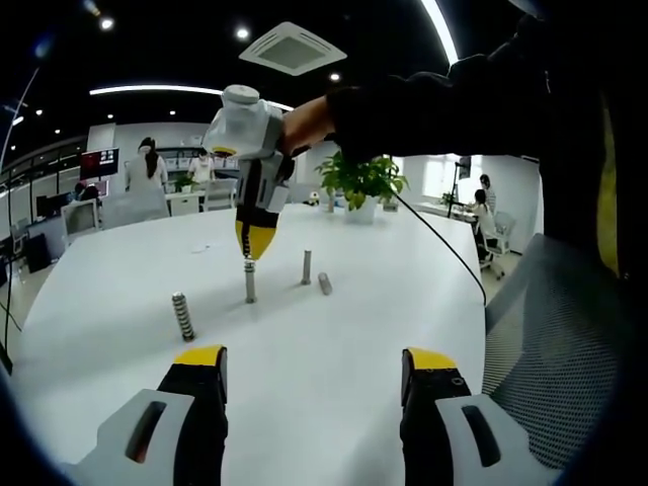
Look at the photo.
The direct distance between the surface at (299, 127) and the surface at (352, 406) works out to 29 cm.
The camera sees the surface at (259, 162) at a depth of 24 cm.
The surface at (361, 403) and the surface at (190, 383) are 14 cm apart.
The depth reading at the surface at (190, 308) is 25 cm.
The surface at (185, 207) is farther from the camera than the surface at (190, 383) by 228 cm.
